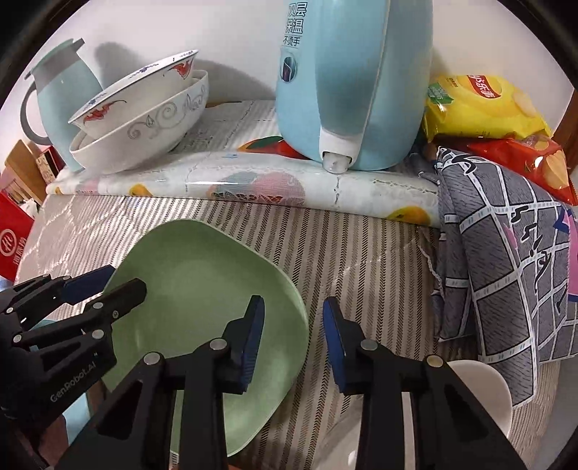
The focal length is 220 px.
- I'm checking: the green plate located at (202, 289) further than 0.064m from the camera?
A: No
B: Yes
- B: Yes
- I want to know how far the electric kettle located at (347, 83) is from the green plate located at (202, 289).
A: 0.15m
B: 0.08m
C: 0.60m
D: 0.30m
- A: 0.15m
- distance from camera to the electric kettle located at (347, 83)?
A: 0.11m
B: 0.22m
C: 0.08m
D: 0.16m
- C: 0.08m
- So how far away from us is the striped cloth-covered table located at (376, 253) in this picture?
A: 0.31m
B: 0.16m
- B: 0.16m
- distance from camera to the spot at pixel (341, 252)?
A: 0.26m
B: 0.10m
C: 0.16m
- C: 0.16m
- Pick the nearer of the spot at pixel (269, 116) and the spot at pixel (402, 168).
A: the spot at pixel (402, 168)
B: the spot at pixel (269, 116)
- A: the spot at pixel (402, 168)
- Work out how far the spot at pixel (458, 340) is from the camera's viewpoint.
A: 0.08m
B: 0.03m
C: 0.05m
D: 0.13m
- D: 0.13m
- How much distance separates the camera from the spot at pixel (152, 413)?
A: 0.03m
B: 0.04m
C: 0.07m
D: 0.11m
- B: 0.04m
